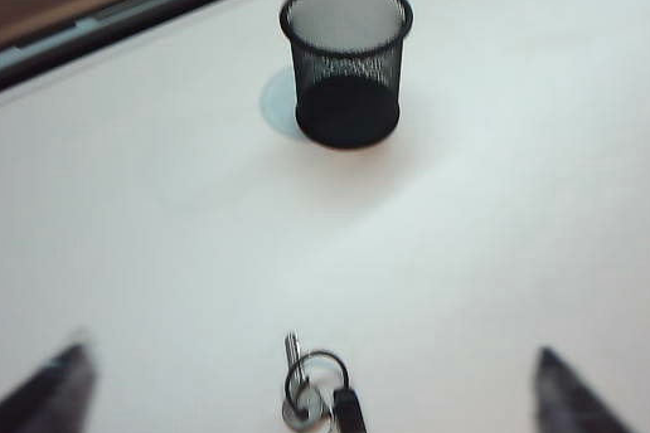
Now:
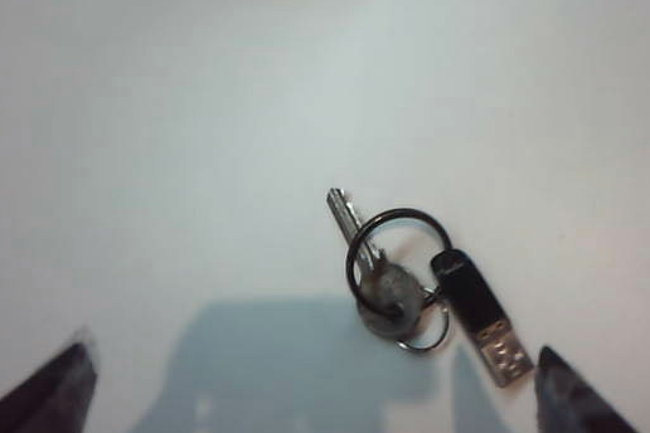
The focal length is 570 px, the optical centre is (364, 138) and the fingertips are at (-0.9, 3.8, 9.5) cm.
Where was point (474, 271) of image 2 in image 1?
[357, 404]
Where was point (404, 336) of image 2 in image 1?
[304, 430]
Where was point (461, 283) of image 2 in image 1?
[347, 409]
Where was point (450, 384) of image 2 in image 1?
out of view
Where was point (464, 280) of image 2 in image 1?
[349, 407]
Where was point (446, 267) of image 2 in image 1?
[341, 398]
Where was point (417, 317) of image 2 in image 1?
[315, 421]
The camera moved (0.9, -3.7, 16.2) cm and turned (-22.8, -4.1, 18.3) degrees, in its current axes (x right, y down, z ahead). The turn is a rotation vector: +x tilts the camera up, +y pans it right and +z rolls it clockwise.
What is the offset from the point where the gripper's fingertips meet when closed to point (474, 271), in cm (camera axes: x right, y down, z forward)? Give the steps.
Same point in image 1: (357, 404)
Lens distortion: small
With the camera's turn undone = (357, 404) rotated by (22.8, 4.1, -18.3) degrees = (439, 148)
Parallax in y = 148 - 271 = -123 px
Pixels from centre = 148 - 138 = 10 px
Depth = (focal length · move down - pixels from centre · move ahead) / parallax = (570 · (-3.7) - 10 · 16.2) / (-123) = (-2109 - 162) / (-123) = -2271 / (-123) = 18.5 cm
Right of the camera = (x - centre x) · depth / focal length = (474 - 364) · 18.5 / 570 = 3.6 cm
Down from the camera = (y - centre y) · depth / focal length = (271 - 138) · 18.5 / 570 = 4.3 cm
Offset = (right, down, depth) - fingertips = (3.6, 4.3, 18.5) - (-0.9, 3.8, 9.5) = (4.5, 0.5, 9.0) cm
Between the fingers? no
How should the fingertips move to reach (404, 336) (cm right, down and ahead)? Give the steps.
Same point in image 1: (304, 430)
Lens distortion: small
With the camera's turn undone = (304, 430) rotated by (22.8, 4.1, -18.3) degrees = (400, 182)
Parallax in y = 182 - 336 = -154 px
Pixels from centre = 182 - 138 = 44 px
Depth = (focal length · move down - pixels from centre · move ahead) / parallax = (570 · (-3.7) - 44 · 16.2) / (-154) = (-2109 - 712.8) / (-154) = -2821.8 / (-154) = 18.3 cm
Right of the camera = (x - centre x) · depth / focal length = (404 - 364) · 18.3 / 570 = 1.3 cm
Down from the camera = (y - centre y) · depth / focal length = (336 - 138) · 18.3 / 570 = 6.4 cm
Offset = (right, down, depth) - fingertips = (1.3, 6.4, 18.3) - (-0.9, 3.8, 9.5) = (2.2, 2.6, 8.8) cm
Between the fingers? no
